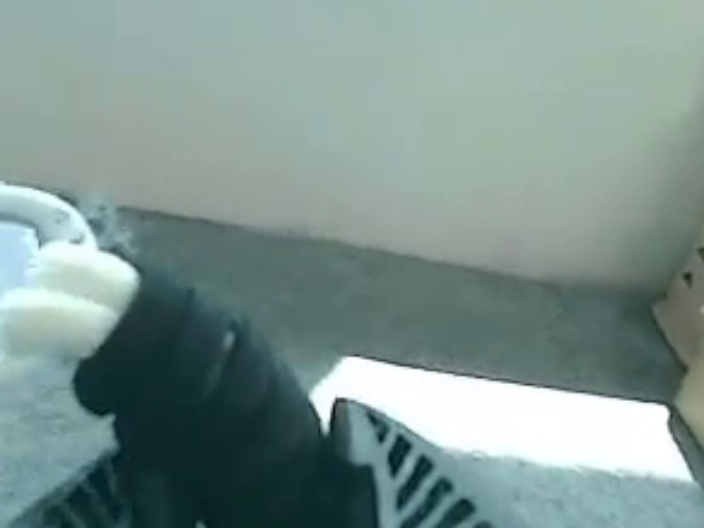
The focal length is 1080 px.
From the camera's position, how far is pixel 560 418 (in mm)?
470

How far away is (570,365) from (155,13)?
247 millimetres

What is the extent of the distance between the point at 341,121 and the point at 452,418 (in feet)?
0.492

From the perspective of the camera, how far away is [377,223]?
54.2 cm

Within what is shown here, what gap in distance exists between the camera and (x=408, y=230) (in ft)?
1.793

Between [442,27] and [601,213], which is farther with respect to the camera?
[601,213]

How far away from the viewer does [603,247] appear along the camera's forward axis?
0.570m

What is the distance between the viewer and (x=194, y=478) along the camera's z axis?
0.116 meters

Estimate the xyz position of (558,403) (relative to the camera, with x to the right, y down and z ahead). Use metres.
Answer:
(0.090, 0.061, 0.479)

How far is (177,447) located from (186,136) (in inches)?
15.61

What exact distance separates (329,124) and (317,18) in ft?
0.173

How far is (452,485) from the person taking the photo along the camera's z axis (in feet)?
0.368

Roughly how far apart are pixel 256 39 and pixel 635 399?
23.6cm

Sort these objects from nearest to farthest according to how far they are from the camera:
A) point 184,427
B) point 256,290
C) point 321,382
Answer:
point 184,427 → point 321,382 → point 256,290

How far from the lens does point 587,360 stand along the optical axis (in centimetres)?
51.8

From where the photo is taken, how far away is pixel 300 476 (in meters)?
0.120

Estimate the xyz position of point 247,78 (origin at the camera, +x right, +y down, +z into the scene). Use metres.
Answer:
(-0.048, -0.084, 0.488)

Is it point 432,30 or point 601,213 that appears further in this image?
point 601,213

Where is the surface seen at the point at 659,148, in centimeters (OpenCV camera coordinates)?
(15.3, -5.8, 54.1)

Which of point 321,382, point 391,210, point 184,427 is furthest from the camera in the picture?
point 391,210

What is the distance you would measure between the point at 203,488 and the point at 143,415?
10 mm

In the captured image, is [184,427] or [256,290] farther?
[256,290]

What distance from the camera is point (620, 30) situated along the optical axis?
502 millimetres
